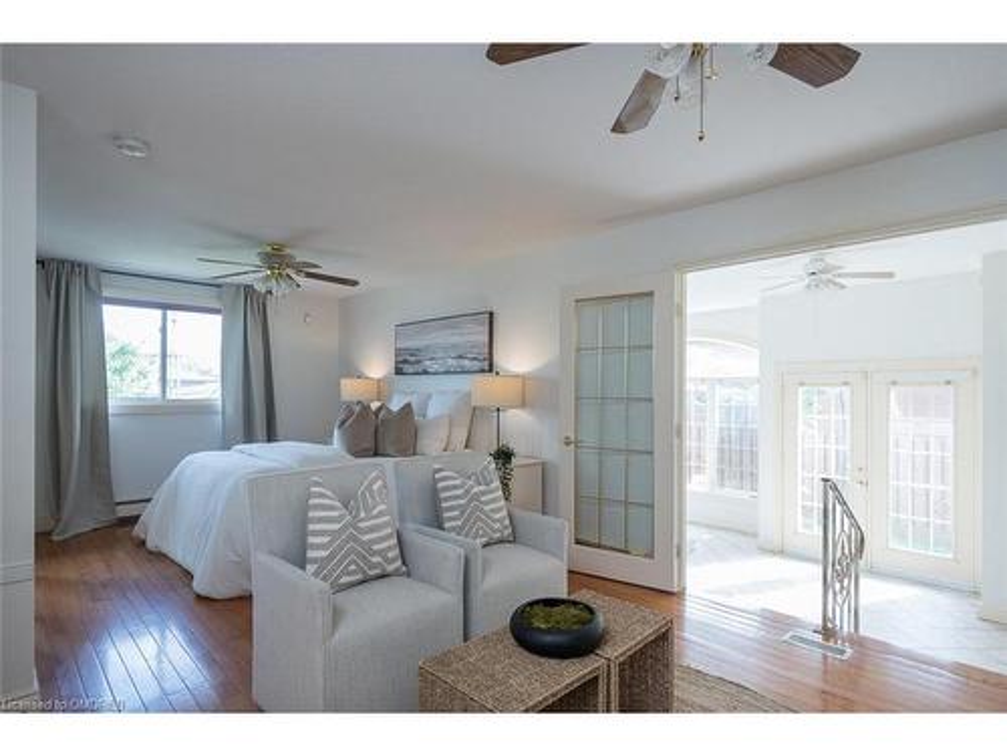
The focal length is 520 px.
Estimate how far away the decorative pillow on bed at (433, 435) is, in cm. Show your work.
Opposite edges: (433, 416), (433, 455)
Physical span ≈ 32.0 cm
Span in pixels = 455 - 416 = 39 px
Distance = focal length × physical span / span in pixels = 520 × 32.0 / 39 = 426.7 cm
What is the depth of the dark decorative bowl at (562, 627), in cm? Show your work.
Opposite edges: (508, 627), (604, 627)
Physical span ≈ 29.3 cm
Span in pixels = 604 - 508 = 96 px
Distance = focal length × physical span / span in pixels = 520 × 29.3 / 96 = 158.7 cm
